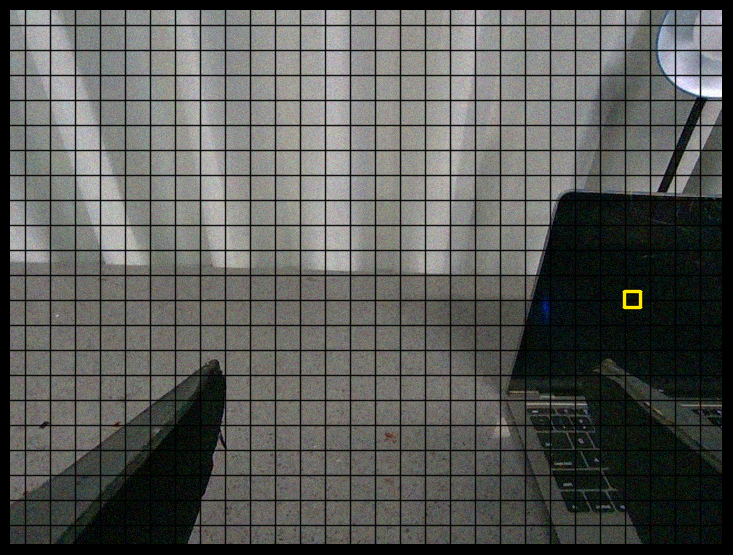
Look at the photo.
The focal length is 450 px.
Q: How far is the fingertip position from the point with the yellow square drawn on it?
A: 0.354 metres
